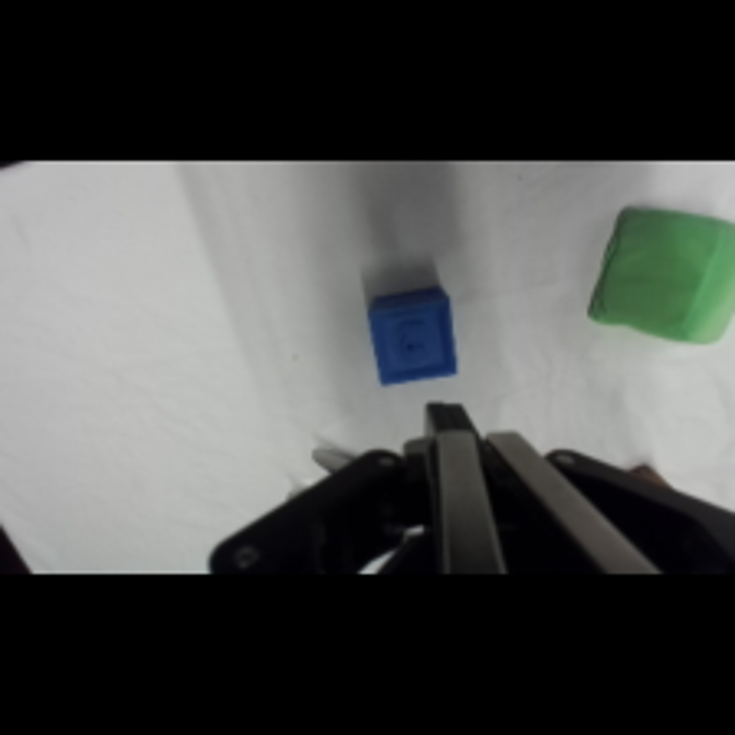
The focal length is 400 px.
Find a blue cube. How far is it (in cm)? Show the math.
Position in the image: (411, 333)
Edge pixels: (376, 341), (451, 330)
Span in the image = √((451 - 376)² + (341 - 330)²) = 76 px
Actual span ≈ 5.1 cm
Depth = focal length · actual span / span in the image = 400 · 5.1 / 76 = 26.8 cm
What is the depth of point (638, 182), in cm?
27.7
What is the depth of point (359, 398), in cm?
34.0
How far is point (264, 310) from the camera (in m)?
0.320
